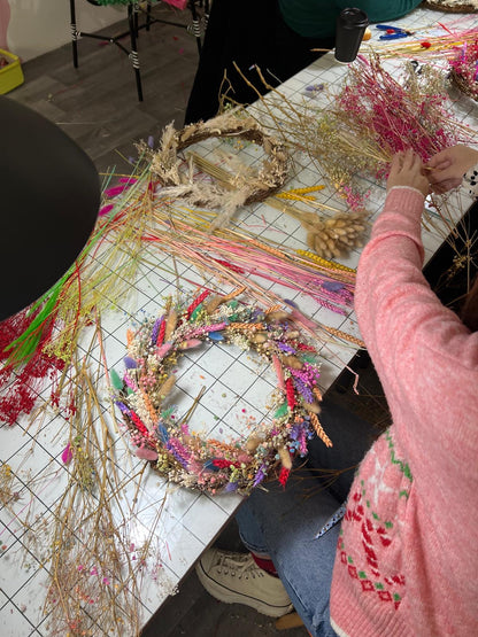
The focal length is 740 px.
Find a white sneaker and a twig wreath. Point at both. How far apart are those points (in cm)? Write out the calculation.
White sneaker: at (243, 582), depth ≈ 148.4 cm
Twig wreath: at (177, 433), depth ≈ 117.3 cm
Difference in the image plane ≈ 36.5 cm
Depth difference = 148.4 - 117.3 = 31.1 cm
Straight-line distance = √(difference in the image plane² + depth difference²) = √(36.5² + 31.1²) = 48.0 cm
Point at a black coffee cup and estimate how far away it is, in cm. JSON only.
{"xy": [349, 33], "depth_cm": 166.4}
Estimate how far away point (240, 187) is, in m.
1.444
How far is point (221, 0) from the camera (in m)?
1.755
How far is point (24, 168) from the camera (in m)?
0.797
